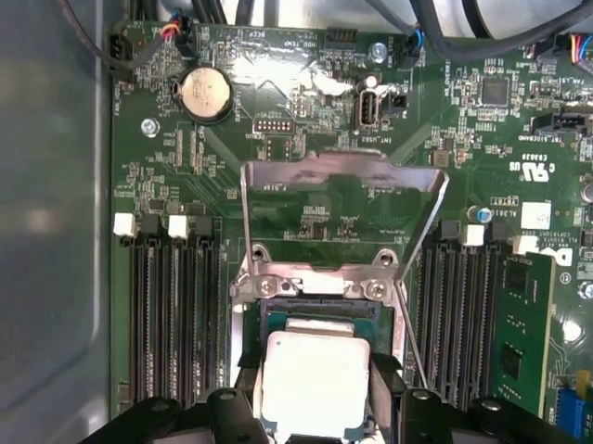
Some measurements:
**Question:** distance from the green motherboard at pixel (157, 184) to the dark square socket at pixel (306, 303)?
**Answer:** 8.1 centimetres

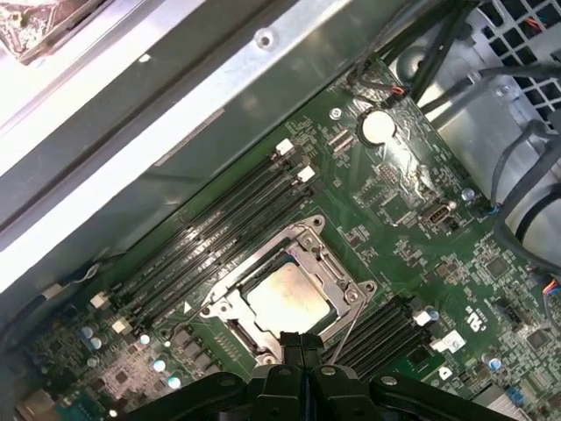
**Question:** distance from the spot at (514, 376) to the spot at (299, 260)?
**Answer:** 17.3 centimetres

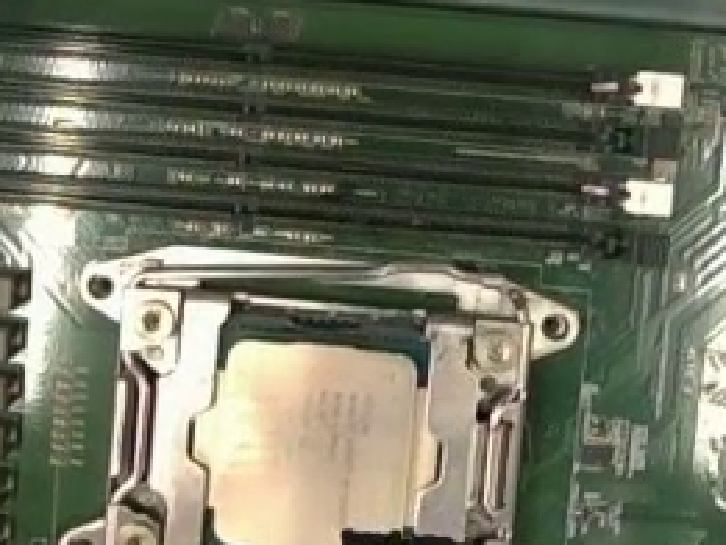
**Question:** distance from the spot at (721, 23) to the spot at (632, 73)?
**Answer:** 2.0 centimetres

